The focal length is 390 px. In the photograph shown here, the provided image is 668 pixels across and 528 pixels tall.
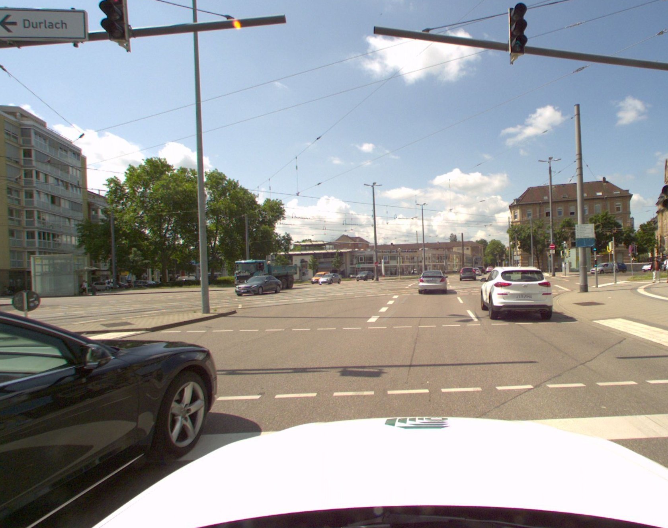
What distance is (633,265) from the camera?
27.8 m

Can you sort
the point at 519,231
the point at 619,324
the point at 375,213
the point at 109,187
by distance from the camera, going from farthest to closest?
the point at 519,231 → the point at 109,187 → the point at 375,213 → the point at 619,324

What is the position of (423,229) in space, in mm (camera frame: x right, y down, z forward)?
(18044, -6820, 74486)

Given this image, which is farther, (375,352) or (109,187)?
(109,187)

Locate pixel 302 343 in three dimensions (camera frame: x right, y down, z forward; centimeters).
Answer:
(-59, 169, 859)

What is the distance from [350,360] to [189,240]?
206 ft

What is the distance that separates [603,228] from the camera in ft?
222

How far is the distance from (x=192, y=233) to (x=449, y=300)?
181 feet

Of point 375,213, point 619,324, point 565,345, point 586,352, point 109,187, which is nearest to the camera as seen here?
point 586,352

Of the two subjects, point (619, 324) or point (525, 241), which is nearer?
point (619, 324)

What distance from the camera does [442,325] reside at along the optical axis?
33.7ft

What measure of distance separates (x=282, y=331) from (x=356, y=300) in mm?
9590

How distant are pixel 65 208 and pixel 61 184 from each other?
358cm

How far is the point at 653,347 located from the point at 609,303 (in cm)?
812

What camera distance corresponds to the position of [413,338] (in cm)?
844

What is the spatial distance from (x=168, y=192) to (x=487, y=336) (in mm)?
58257

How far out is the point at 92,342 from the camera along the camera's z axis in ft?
8.96

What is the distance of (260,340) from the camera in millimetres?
9214

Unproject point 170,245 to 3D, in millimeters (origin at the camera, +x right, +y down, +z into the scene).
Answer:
(-23775, -2655, 64830)

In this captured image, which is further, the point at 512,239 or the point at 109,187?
the point at 512,239

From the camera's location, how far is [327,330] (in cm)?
1046

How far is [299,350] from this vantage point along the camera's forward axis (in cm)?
789

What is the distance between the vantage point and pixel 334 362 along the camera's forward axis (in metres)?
6.63
